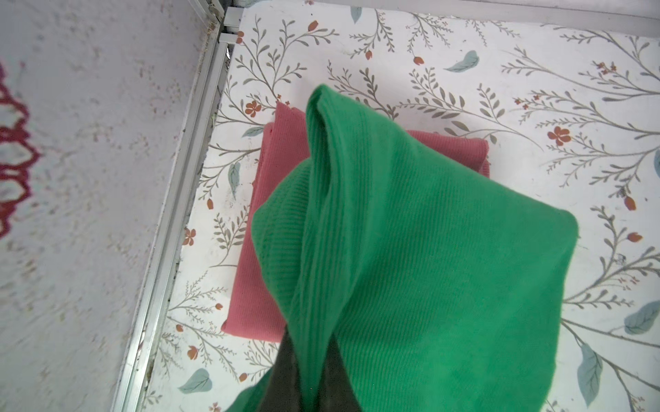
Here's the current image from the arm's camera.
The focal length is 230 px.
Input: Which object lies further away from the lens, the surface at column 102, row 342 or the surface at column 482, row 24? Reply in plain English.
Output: The surface at column 102, row 342, by depth.
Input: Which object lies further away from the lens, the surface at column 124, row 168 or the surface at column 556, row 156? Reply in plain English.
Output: The surface at column 124, row 168, by depth.
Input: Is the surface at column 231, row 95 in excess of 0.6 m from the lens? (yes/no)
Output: No
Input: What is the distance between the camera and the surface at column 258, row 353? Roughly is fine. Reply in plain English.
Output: The surface at column 258, row 353 sits about 0.21 m away.
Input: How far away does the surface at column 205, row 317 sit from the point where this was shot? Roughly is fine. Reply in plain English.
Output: Its depth is about 0.22 m.
